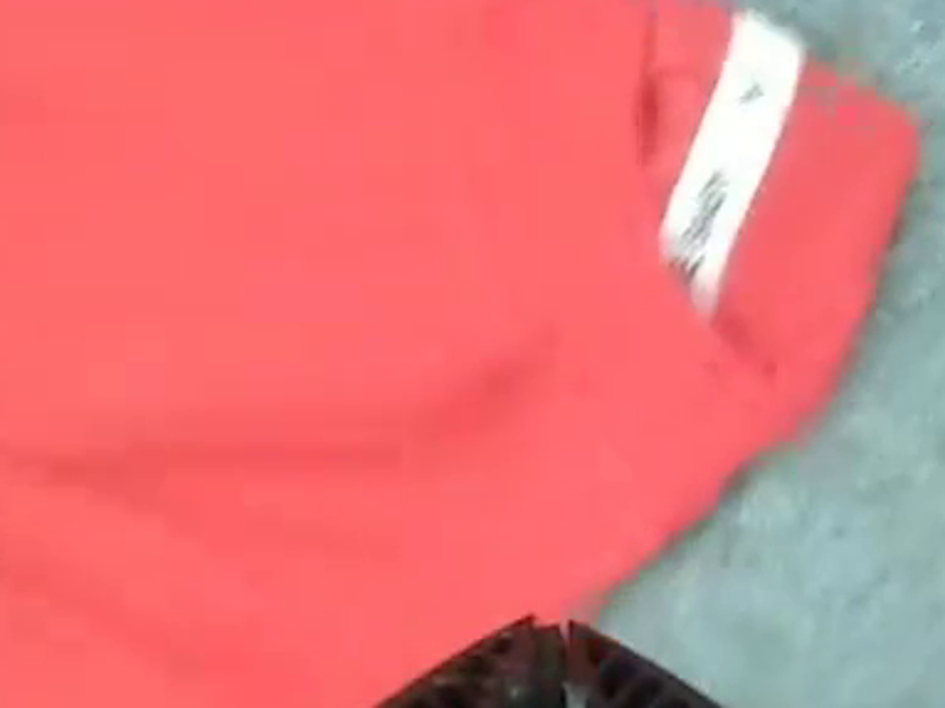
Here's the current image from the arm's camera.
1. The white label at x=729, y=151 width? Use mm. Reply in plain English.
The estimated width of the white label at x=729, y=151 is 12 mm.
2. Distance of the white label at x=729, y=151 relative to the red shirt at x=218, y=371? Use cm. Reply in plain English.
Going straight from the red shirt at x=218, y=371 to the white label at x=729, y=151 covers 8.8 cm.
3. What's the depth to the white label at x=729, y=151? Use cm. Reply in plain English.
The white label at x=729, y=151 has a depth from the camera of 17.1 cm.
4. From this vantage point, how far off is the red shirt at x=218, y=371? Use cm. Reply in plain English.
The distance from the camera to the red shirt at x=218, y=371 is 18.1 cm.
